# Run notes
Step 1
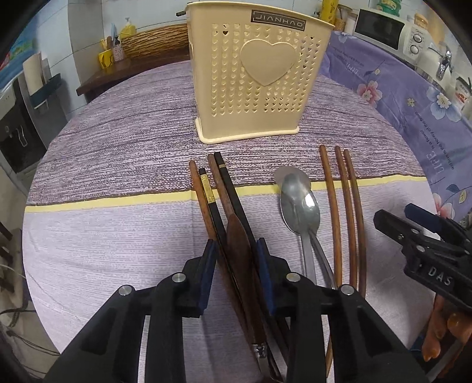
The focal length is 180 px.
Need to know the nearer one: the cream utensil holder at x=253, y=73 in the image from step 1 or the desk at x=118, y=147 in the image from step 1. The cream utensil holder
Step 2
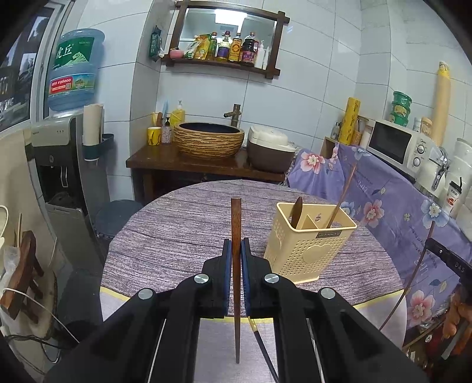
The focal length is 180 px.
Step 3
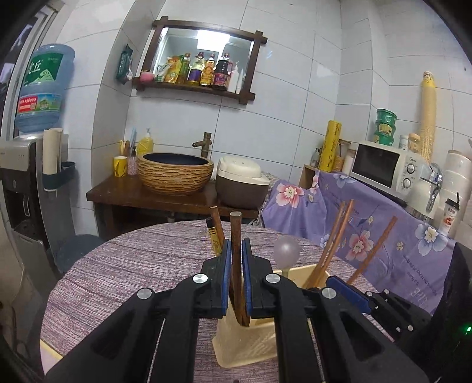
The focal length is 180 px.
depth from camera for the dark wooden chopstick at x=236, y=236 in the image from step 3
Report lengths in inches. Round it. ~5 inches
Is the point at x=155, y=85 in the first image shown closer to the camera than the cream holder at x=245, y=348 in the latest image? No
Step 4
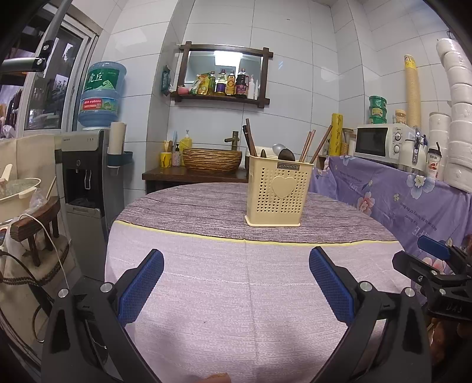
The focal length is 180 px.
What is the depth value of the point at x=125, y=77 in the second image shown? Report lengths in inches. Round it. ~24 inches
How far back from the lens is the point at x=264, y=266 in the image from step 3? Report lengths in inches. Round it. ~4 inches
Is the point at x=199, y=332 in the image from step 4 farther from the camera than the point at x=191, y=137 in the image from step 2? No
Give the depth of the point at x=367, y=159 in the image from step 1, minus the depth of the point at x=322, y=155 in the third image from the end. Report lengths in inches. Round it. -44 inches
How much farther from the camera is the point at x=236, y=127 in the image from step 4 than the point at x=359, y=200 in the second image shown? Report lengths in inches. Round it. 20 inches
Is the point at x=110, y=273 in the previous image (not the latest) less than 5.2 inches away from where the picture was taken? No
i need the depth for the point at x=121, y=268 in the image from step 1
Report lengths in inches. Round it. ~5 inches
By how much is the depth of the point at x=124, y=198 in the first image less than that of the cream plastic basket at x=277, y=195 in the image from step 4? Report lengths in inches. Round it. 9 inches
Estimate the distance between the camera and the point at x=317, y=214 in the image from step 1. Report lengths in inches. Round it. ~6 inches
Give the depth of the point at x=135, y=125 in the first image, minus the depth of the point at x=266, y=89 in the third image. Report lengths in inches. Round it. -33 inches
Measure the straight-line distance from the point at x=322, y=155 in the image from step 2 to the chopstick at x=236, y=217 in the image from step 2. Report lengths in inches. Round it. ~58 inches
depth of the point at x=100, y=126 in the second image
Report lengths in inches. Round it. ~21 inches
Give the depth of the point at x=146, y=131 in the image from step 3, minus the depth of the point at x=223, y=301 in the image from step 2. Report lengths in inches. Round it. 37 inches
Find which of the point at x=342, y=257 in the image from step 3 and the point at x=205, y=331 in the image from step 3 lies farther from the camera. The point at x=342, y=257 in the image from step 3
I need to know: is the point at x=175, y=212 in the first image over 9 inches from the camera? No
